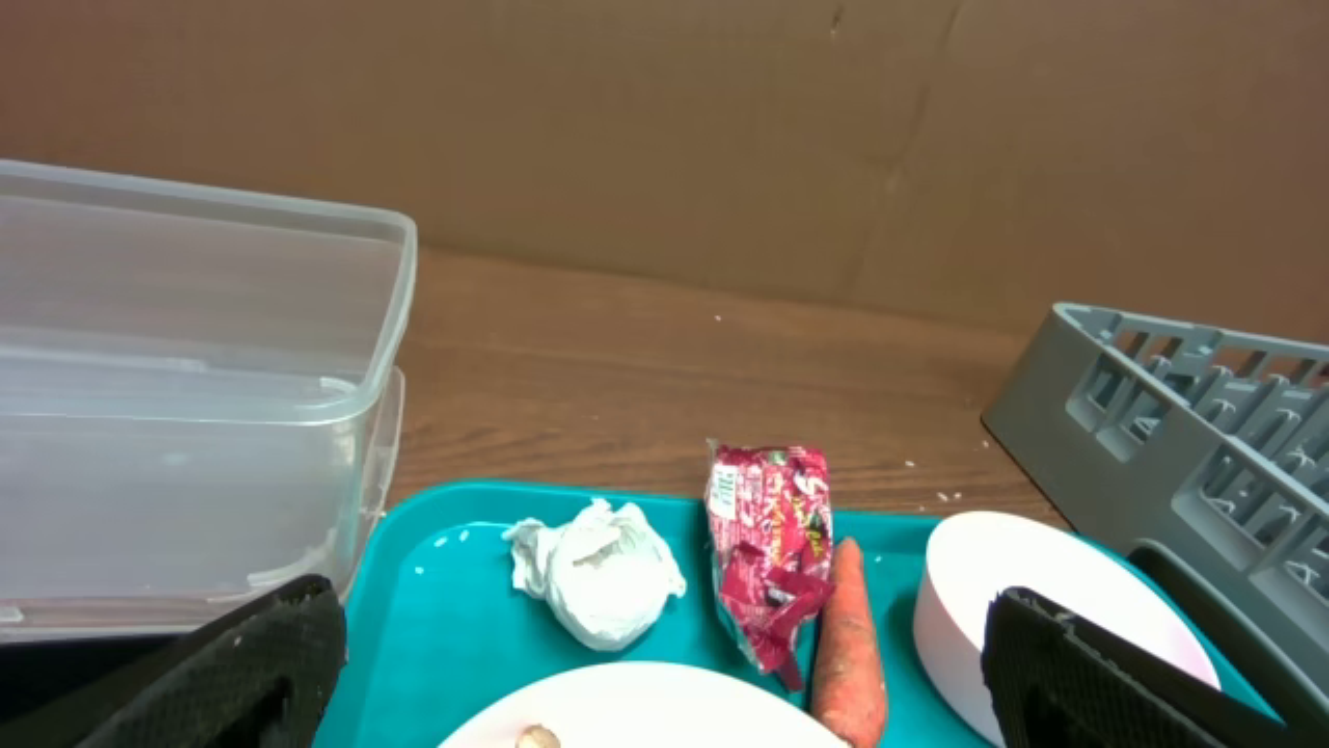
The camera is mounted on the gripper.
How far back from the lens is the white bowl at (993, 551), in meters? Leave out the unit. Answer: 0.339
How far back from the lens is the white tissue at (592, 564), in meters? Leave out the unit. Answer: 0.282
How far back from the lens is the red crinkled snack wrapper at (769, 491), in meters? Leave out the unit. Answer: 0.346
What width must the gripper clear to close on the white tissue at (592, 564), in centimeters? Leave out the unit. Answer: 5.5
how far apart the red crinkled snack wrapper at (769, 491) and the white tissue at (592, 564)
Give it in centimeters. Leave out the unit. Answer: 10.7
